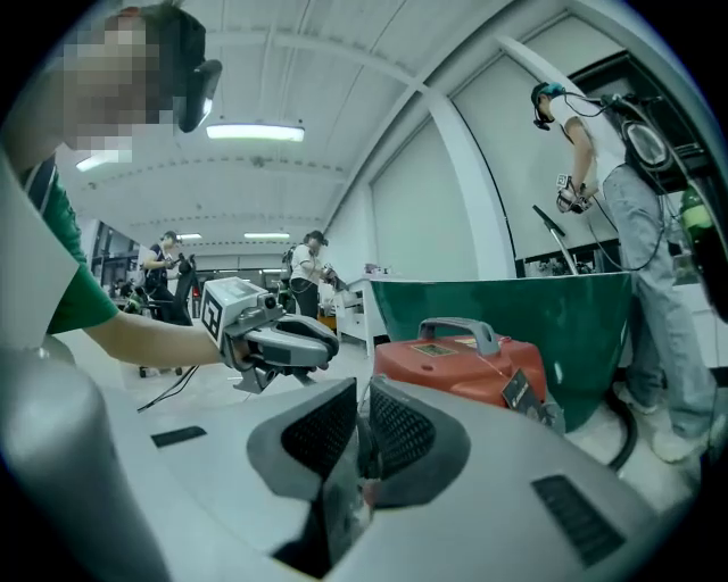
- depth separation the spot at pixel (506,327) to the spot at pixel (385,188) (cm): 191
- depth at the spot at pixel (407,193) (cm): 189
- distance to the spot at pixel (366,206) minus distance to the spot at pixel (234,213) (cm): -80
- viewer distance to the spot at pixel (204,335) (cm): 17
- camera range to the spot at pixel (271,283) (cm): 494
